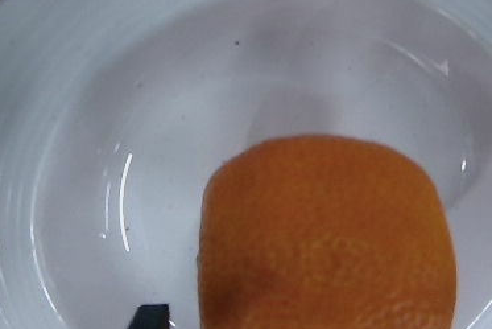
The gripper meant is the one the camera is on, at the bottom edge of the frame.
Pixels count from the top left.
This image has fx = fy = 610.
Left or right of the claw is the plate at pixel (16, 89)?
Left for the plate at pixel (16, 89).
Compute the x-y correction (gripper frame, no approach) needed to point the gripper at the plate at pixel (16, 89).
It's 8.9 centimeters to the left and 6.0 centimeters up.
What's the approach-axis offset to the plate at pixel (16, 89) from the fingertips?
About 1.4 centimeters along the axis.
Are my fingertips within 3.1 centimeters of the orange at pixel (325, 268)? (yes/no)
yes
